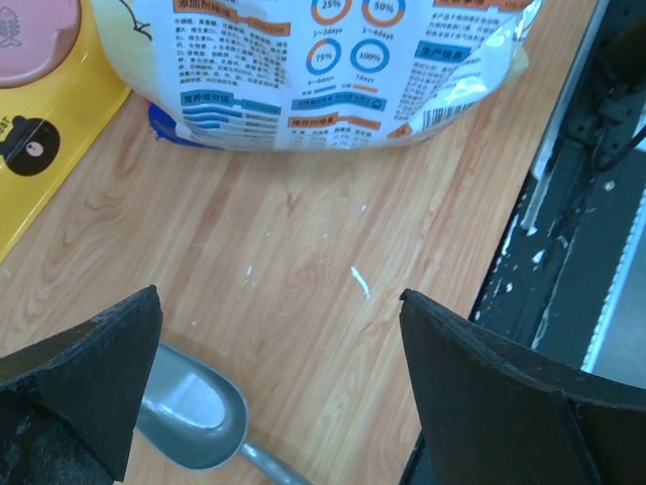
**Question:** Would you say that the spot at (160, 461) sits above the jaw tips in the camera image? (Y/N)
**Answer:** N

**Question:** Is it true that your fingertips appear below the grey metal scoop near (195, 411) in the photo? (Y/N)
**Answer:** N

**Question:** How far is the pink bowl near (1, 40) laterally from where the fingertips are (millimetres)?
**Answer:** 250 millimetres left

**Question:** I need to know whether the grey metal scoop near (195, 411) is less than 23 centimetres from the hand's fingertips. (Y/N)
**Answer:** N

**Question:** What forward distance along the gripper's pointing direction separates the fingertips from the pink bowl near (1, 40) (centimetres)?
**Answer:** around 30.1 centimetres

